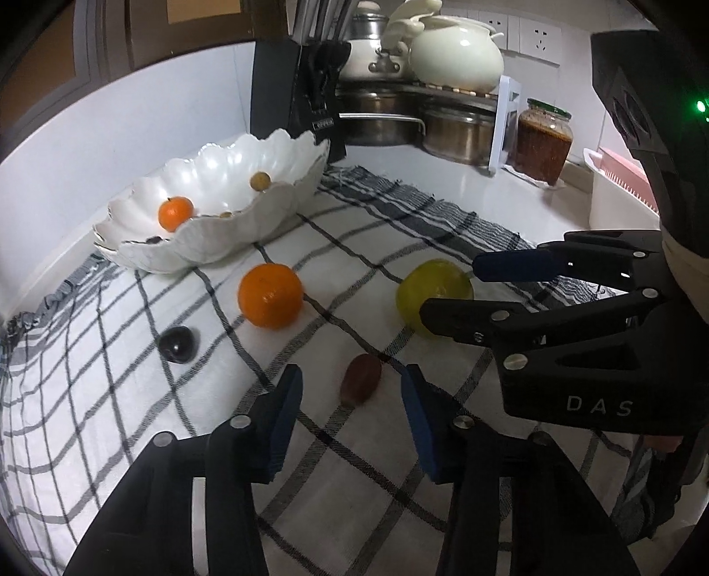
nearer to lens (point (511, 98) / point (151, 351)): Point (151, 351).
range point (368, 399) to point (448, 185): 30.6 cm.
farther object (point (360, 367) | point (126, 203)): Point (126, 203).
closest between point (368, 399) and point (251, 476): Point (251, 476).
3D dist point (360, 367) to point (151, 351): 16.4 cm.
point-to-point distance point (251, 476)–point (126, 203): 37.1 cm.
